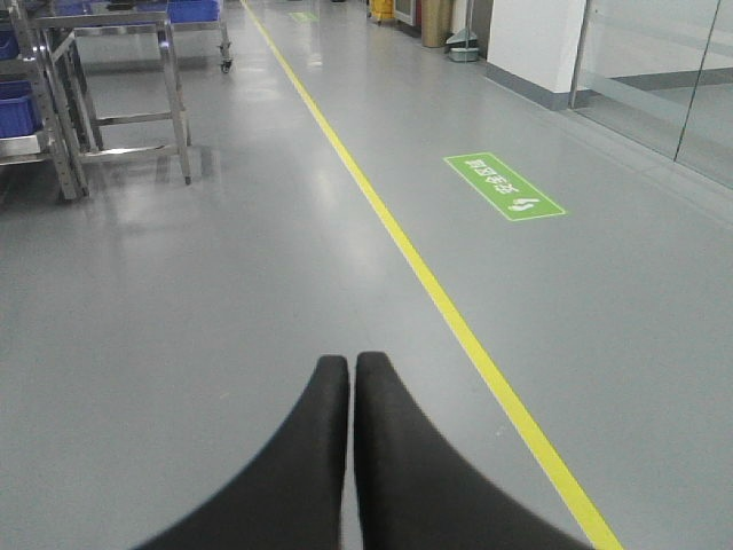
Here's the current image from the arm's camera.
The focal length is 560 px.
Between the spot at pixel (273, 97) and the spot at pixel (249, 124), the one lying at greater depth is the spot at pixel (273, 97).
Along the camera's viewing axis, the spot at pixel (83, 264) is 2.07 m out.
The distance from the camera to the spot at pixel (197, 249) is 2.14 m.
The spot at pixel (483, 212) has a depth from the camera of 2.38 m.
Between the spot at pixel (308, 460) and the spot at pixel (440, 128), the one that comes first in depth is the spot at pixel (308, 460).
